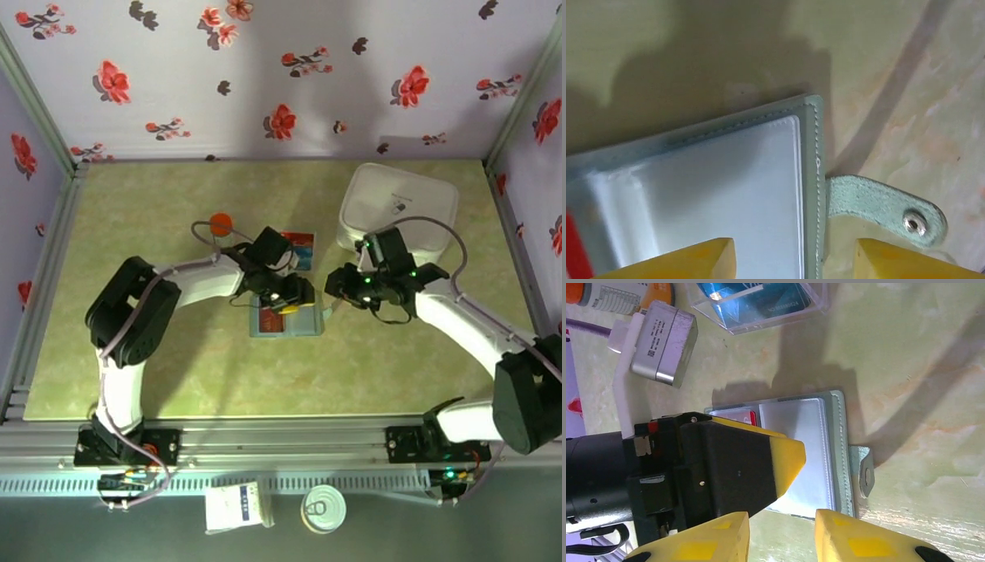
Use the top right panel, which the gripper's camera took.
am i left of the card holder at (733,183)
No.
